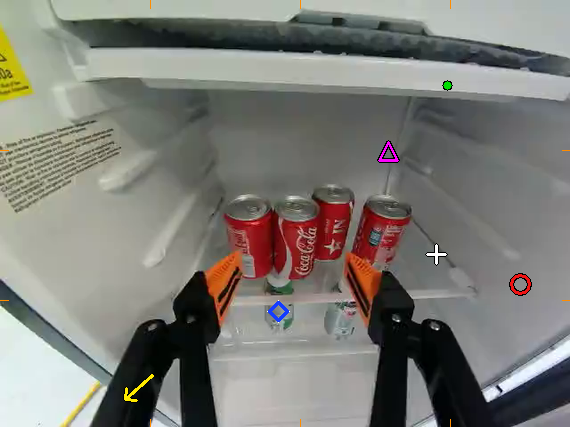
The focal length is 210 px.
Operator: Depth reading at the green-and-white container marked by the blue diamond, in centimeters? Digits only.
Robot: 38.8
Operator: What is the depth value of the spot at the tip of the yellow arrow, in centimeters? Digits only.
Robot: 8.2
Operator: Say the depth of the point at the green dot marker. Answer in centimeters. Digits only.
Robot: 14.4
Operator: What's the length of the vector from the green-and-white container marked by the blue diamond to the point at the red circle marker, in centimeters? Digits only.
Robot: 33.4
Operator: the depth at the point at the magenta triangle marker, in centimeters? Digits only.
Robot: 44.2
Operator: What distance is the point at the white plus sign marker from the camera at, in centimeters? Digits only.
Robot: 34.9
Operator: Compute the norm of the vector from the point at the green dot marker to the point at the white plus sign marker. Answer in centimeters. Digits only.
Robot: 28.3
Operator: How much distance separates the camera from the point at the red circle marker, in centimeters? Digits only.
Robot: 23.1
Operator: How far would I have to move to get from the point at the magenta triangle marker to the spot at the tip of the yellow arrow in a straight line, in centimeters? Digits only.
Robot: 49.7
